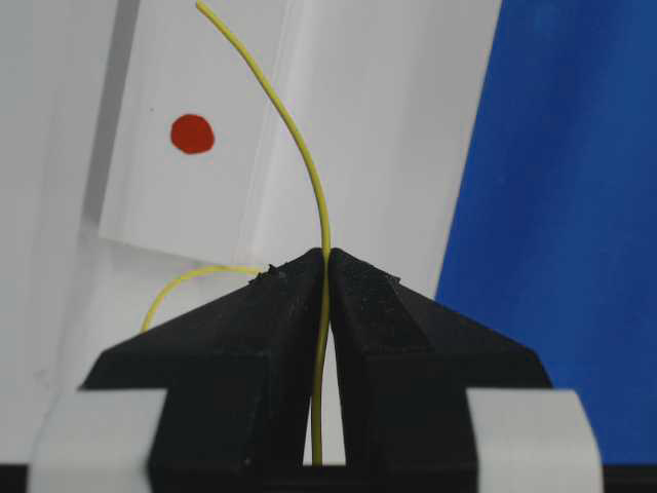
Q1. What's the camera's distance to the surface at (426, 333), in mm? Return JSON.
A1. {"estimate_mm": 89}

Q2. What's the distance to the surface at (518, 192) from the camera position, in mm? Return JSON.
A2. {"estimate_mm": 290}

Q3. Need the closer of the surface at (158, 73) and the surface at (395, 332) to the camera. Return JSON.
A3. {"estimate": "surface at (395, 332)"}

